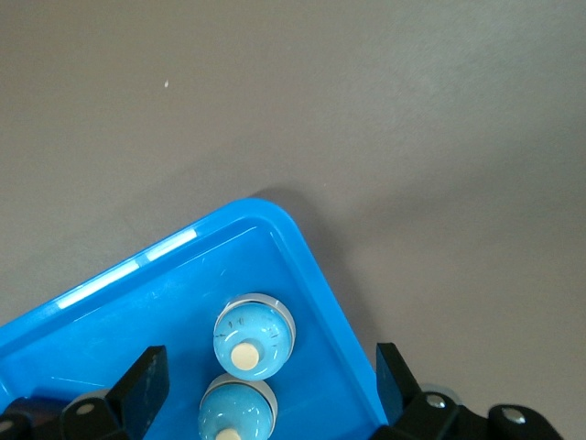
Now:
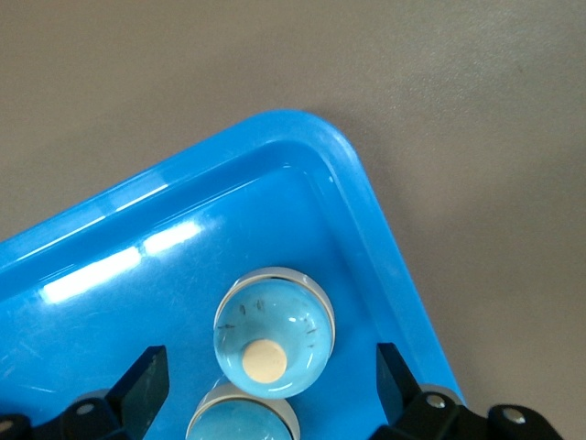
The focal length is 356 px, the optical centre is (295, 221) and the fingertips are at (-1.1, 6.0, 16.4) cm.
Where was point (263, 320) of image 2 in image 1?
[243, 330]
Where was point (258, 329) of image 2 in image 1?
[240, 336]
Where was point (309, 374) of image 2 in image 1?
[276, 363]
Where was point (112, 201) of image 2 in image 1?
[142, 259]
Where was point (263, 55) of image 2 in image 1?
[236, 154]
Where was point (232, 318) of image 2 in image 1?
[223, 330]
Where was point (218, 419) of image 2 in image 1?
[219, 397]
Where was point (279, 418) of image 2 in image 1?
[260, 394]
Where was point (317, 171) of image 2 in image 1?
[275, 232]
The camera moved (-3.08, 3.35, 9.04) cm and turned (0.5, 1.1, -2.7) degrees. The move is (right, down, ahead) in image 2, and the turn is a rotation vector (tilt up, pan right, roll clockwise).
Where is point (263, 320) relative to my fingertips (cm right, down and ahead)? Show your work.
Match in image 1: (243, 330)
Lens distortion: small
Corrected for the turn = (243, 330) rotated by (-0.5, -1.1, 2.7) degrees = (231, 331)
Parallax in x = 231 − 263 = -32 px
Pixels from centre = 231 − 295 = -64 px
Depth = (focal length × move right − pixels from centre × move ahead) ÷ parallax = (356 × (-3.08) − (-64) × 9.04) ÷ (-32) = (-1096.48 − (-578.56)) ÷ (-32) = -517.92 ÷ (-32) = 16.2 cm
Right of the camera = (x − centre x) × depth ÷ focal length = (263 − 295) × 16.2 ÷ 356 = -1.5 cm
Down from the camera = (y − centre y) × depth ÷ focal length = (320 − 221) × 16.2 ÷ 356 = 4.5 cm
Offset = (right, down, depth) − fingertips = (-1.5, 4.5, 16.2) − (-1.1, 6.0, 16.4) = (-0.4, -1.5, -0.2) cm
Between the fingers? maybe
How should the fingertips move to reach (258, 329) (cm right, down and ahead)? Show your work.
Match in image 1: (240, 336)
Lens distortion: small
Corrected for the turn = (240, 336) rotated by (-0.5, -1.1, 2.7) degrees = (227, 337)
Parallax in x = 227 − 258 = -31 px
Pixels from centre = 227 − 295 = -68 px
Depth = (focal length × move right − pixels from centre × move ahead) ÷ parallax = (356 × (-3.08) − (-68) × 9.04) ÷ (-31) = (-1096.48 − (-614.72)) ÷ (-31) = -481.76 ÷ (-31) = 15.5 cm
Right of the camera = (x − centre x) × depth ÷ focal length = (258 − 295) × 15.5 ÷ 356 = -1.6 cm
Down from the camera = (y − centre y) × depth ÷ focal length = (329 − 221) × 15.5 ÷ 356 = 4.7 cm
Offset = (right, down, depth) − fingertips = (-1.6, 4.7, 15.5) − (-1.1, 6.0, 16.4) = (-0.5, -1.3, -0.9) cm
Between the fingers? maybe
